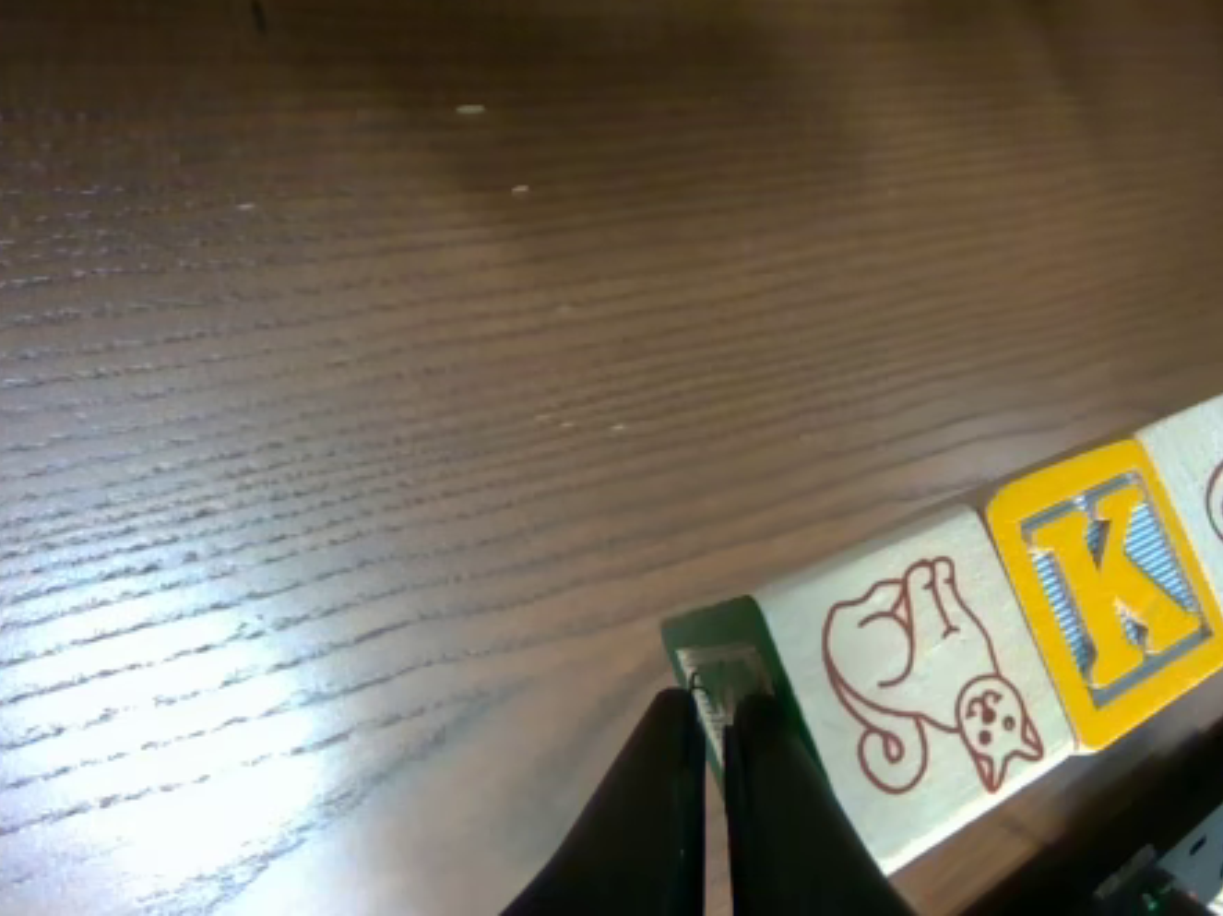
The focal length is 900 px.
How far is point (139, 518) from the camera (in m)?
0.15
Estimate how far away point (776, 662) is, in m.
0.09
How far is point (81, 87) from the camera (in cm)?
13.3
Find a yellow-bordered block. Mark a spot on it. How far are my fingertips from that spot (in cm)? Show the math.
Where the fingertips would meet: pixel (707, 738), depth ≈ 9.5 cm
Yellow-bordered block: pixel (1113, 593), depth ≈ 10.5 cm
Ahead = object depth - fingertip depth = 10.5 - 9.5 = 1.0 cm
Right of the fingertips ≈ 4.7 cm
Down from the fingertips ≈ -1.3 cm
Total distance = √(ahead² + right² + down²) = √(1.0² + 4.7² + (-1.3)²) = 5.0 cm
